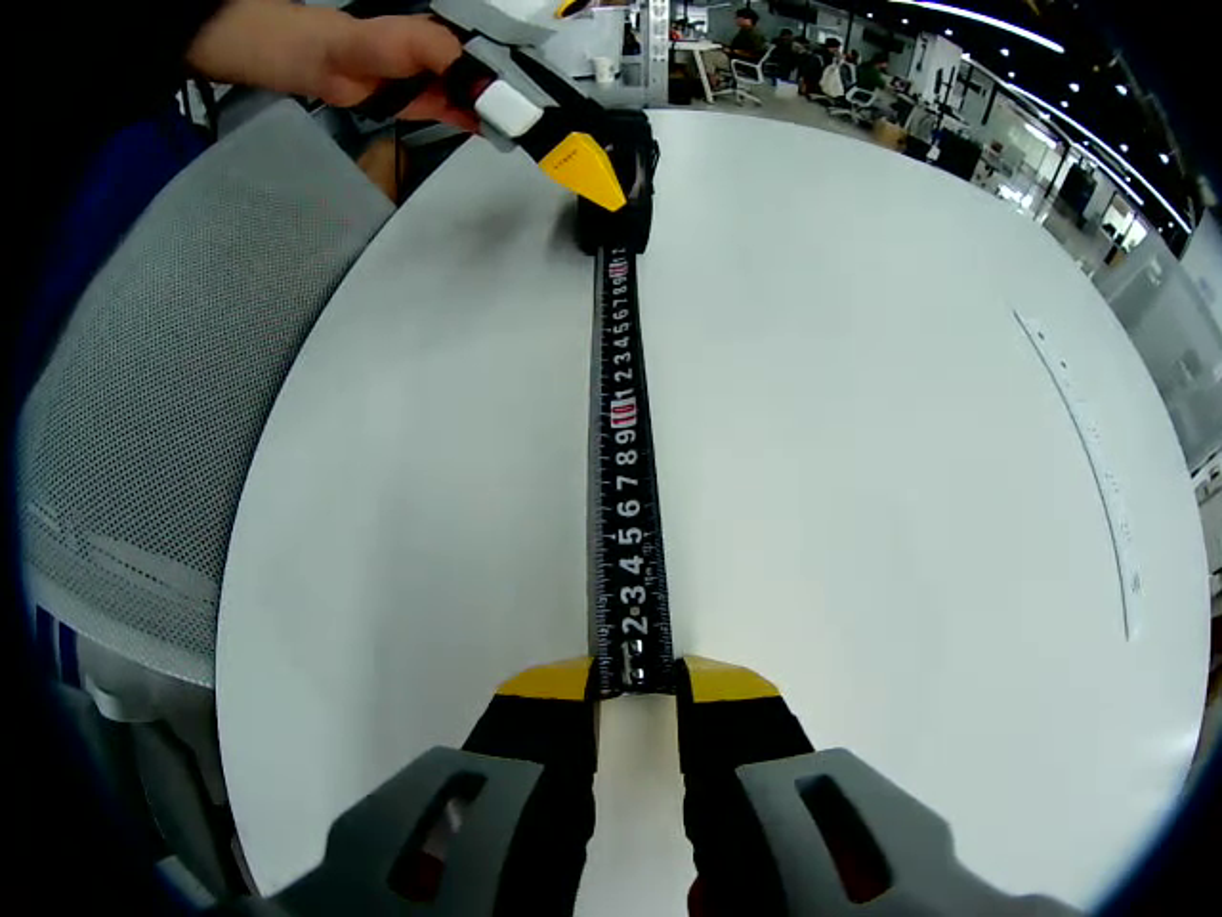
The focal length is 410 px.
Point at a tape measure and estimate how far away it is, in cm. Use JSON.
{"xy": [634, 650], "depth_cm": 11.1}
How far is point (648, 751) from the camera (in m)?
0.111
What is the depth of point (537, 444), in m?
0.167
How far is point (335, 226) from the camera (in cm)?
24.6
